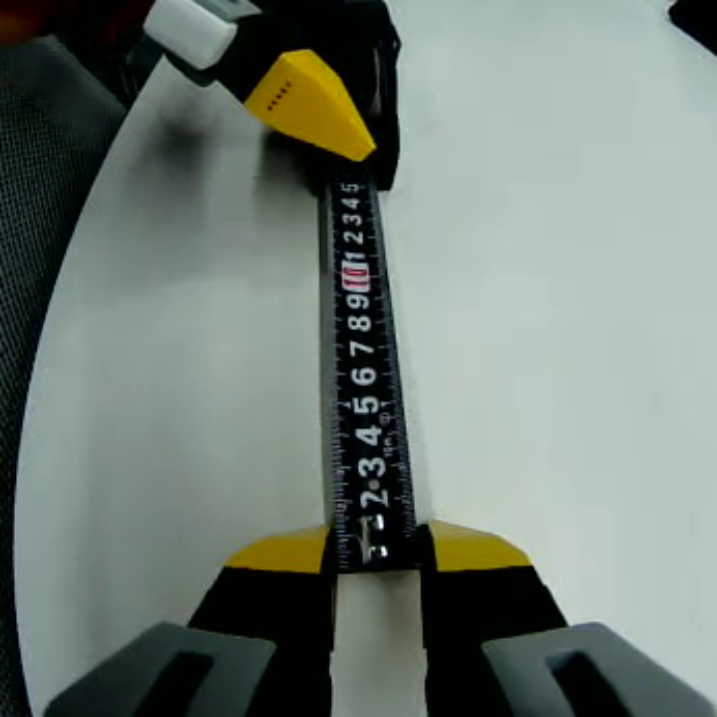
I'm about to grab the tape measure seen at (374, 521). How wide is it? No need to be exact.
2 cm
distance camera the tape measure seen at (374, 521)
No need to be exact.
11 cm
